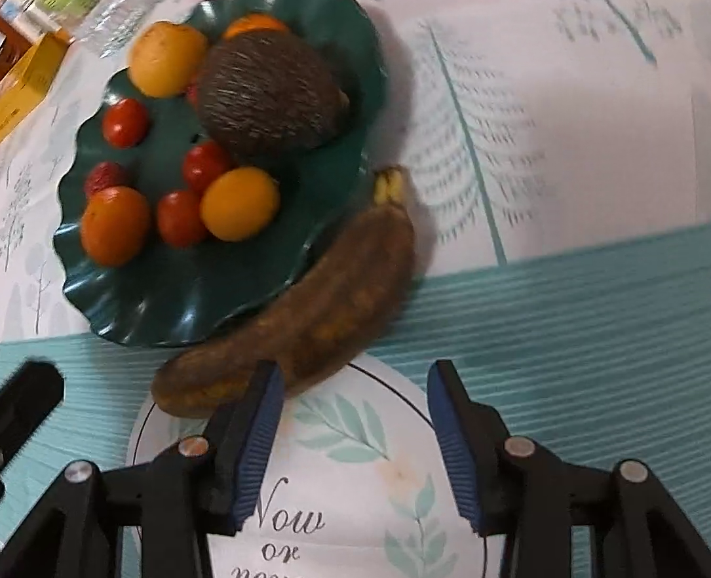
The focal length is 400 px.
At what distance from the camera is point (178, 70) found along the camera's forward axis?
0.665 ft

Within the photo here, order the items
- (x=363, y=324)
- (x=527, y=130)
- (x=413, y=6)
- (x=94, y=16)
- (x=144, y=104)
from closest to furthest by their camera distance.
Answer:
(x=363, y=324), (x=527, y=130), (x=413, y=6), (x=144, y=104), (x=94, y=16)

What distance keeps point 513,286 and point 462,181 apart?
0.165 ft

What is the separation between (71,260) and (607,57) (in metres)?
0.335

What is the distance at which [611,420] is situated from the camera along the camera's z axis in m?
0.125

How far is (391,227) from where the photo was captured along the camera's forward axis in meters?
0.143

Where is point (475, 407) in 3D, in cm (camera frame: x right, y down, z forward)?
(3.0, 3.0, 9.4)

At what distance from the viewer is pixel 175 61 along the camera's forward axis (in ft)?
0.650

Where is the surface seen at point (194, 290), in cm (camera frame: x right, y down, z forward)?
(-7.9, 0.1, 18.5)

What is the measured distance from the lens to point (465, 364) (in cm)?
14.9

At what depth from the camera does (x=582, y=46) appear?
15.4 cm

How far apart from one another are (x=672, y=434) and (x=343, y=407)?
0.454ft

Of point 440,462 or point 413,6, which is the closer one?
point 440,462

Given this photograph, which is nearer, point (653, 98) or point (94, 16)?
point (653, 98)

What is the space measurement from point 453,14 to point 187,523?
0.247 m

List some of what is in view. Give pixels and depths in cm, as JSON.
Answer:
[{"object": "dark green wavy plate", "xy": [196, 300], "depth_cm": 18.0}, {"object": "browned banana", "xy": [327, 300], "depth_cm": 13.6}, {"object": "brown avocado", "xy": [269, 97], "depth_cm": 14.6}]

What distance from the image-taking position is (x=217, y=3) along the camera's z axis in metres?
0.218

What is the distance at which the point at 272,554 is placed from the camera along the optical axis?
0.156 m
